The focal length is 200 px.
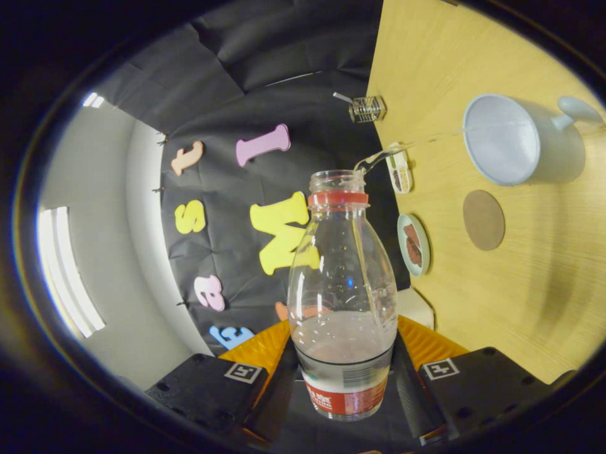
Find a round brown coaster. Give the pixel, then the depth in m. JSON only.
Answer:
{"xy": [483, 220], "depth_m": 0.214}

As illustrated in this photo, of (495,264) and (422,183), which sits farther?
(422,183)

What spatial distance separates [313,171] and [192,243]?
0.756m

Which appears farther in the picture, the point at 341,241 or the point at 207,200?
the point at 207,200

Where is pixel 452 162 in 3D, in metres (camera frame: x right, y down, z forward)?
(0.249, -0.131, 0.261)

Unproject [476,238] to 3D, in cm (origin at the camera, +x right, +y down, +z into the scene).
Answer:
(27.8, 2.0, 23.9)

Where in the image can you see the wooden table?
(564,270)

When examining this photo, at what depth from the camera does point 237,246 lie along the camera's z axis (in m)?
0.927

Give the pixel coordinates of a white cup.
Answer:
(504, 140)

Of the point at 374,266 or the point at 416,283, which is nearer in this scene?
the point at 374,266

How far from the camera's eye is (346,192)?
0.310 feet

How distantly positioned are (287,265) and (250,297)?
0.278 metres

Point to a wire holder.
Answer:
(366, 108)

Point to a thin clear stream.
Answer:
[411,144]

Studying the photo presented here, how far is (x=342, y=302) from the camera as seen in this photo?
0.085 m

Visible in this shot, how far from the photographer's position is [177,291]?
993 mm

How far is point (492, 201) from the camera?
185 mm

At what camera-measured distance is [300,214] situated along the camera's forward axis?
86.5 centimetres

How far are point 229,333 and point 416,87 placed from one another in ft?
4.461

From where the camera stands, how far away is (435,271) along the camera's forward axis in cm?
42.2

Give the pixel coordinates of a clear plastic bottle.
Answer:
[342,291]

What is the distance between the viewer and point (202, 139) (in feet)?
3.088

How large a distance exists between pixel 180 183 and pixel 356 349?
1228mm
